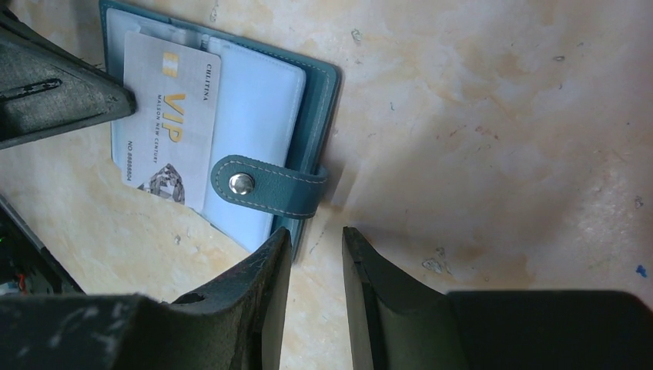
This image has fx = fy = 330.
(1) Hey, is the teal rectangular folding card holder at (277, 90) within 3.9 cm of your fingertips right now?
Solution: no
